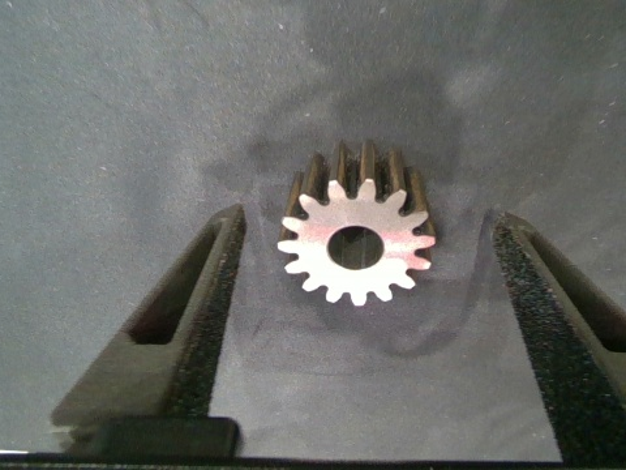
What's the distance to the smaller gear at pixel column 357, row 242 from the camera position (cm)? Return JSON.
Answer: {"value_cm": 12.1}
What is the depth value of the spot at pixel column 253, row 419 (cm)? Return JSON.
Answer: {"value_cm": 21.3}
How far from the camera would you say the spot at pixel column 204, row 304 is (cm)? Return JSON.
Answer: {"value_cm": 8.6}
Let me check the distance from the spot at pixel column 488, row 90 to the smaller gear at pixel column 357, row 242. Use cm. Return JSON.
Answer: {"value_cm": 5.4}
